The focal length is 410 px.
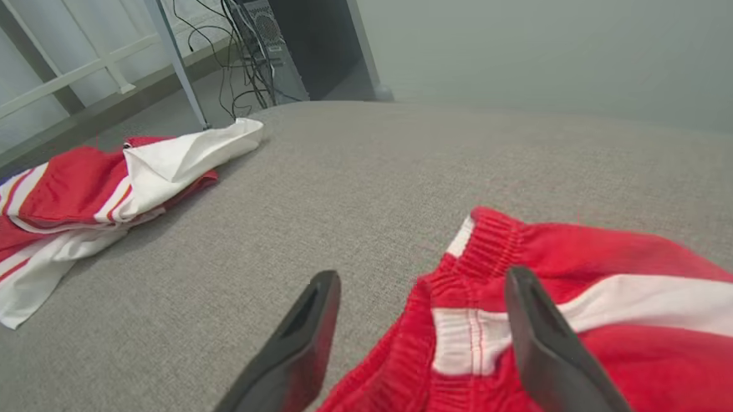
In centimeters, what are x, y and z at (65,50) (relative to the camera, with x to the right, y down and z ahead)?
(-117.8, -60.8, 180.2)

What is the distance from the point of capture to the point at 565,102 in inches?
22.72

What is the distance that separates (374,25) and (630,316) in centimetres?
70.0

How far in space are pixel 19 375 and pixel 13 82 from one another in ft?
6.124

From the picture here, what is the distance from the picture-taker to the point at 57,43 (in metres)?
1.778

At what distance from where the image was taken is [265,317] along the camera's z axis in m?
0.231

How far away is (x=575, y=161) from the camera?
255 millimetres

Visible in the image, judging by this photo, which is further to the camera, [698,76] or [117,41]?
[117,41]

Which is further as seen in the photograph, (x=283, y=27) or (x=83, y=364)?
(x=283, y=27)

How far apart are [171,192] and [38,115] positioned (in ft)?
6.089

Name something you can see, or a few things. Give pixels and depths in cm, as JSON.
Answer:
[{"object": "garment", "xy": [677, 394], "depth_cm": 10.9}]

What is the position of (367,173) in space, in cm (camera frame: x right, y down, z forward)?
(0.1, -2.5, 32.9)

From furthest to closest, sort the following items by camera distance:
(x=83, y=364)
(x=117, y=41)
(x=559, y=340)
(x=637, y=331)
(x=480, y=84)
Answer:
1. (x=117, y=41)
2. (x=480, y=84)
3. (x=83, y=364)
4. (x=637, y=331)
5. (x=559, y=340)

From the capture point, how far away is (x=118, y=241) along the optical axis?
14.35 inches

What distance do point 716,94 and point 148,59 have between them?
6.953 ft

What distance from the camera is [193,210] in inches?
14.72

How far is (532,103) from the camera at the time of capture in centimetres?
61.0

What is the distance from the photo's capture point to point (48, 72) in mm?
1766
